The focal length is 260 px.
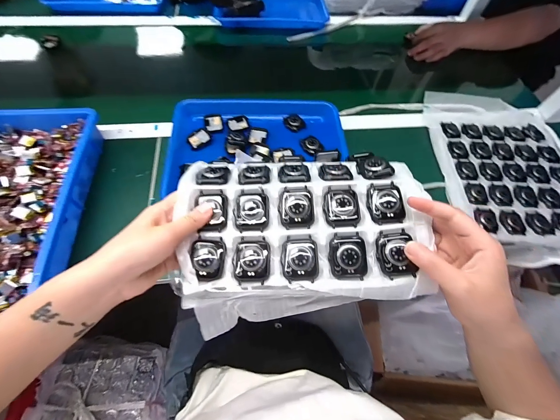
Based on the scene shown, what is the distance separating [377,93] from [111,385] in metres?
1.954

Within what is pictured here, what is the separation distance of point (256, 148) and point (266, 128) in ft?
0.194

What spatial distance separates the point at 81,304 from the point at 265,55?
1.717 meters

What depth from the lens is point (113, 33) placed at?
120.8 cm

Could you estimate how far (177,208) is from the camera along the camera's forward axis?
10.77 inches

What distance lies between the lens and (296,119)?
1.736ft

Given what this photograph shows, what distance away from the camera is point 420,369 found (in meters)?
0.696

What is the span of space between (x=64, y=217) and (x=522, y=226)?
0.717 meters

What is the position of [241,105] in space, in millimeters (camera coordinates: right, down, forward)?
(-80, -216, 537)

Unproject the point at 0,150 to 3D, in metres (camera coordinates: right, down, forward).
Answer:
(-0.494, -0.105, 0.461)

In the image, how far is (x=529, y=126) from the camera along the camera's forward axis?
534 millimetres

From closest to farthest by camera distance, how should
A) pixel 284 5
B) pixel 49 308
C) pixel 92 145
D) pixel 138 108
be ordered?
pixel 49 308, pixel 92 145, pixel 284 5, pixel 138 108

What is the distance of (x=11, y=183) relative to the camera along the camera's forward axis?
1.366 feet

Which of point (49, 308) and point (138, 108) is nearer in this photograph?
point (49, 308)

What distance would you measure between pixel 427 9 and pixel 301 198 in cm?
90.2

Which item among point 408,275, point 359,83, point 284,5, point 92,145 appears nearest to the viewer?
point 408,275

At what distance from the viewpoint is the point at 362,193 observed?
28.7 cm

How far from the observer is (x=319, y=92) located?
68.84 inches

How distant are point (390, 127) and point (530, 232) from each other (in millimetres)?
317

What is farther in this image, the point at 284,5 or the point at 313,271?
the point at 284,5

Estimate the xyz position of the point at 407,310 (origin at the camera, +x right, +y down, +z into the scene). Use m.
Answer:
(0.343, 0.268, 0.699)

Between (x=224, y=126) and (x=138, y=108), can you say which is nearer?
(x=224, y=126)

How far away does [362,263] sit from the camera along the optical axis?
0.262m
